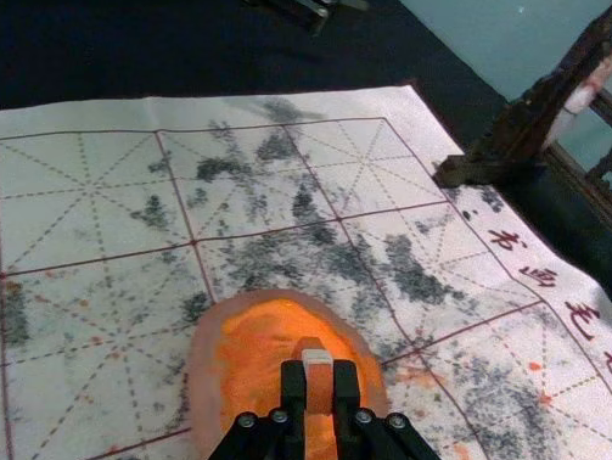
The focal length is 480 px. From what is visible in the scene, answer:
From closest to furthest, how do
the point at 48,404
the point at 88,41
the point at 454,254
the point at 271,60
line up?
1. the point at 48,404
2. the point at 454,254
3. the point at 88,41
4. the point at 271,60

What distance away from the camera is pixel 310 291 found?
0.912ft

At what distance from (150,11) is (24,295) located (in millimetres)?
305

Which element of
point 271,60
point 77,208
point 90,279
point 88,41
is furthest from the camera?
point 271,60

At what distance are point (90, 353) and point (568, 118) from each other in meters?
0.32

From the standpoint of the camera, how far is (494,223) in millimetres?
357

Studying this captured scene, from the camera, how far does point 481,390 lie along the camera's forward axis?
0.835ft

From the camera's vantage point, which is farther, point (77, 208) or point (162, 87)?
point (162, 87)

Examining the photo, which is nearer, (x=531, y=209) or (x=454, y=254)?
(x=454, y=254)

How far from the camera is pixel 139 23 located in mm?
412

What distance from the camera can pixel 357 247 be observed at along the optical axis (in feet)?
1.01

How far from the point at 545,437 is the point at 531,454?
1.5 cm

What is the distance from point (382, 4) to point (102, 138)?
41.1cm

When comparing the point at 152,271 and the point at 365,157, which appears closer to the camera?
the point at 152,271

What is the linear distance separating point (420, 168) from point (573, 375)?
17.9 cm

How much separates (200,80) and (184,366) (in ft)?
0.80

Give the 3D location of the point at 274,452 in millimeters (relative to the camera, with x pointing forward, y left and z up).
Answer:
(129, 9, -59)

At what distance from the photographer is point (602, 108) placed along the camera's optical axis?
11.86 inches

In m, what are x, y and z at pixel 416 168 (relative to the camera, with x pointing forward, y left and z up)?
(0.379, -0.087, 0.049)

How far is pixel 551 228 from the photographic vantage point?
14.53 inches

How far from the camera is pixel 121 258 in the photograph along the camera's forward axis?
0.848ft

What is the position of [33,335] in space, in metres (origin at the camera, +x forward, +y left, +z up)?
(0.220, 0.127, -0.049)

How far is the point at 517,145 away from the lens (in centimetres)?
35.6
